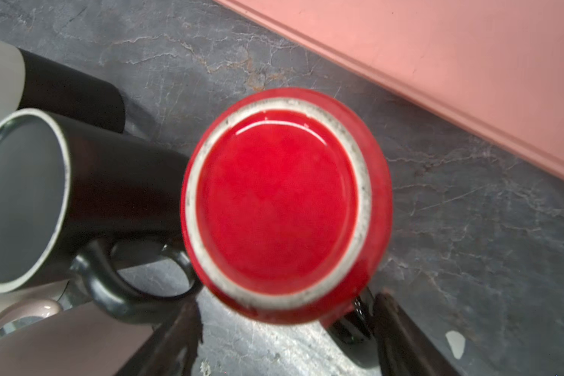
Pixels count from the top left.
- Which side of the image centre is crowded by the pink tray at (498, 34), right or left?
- right
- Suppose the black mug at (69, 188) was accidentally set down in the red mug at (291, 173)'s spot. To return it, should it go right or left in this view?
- left
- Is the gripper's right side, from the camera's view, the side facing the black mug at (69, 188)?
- no
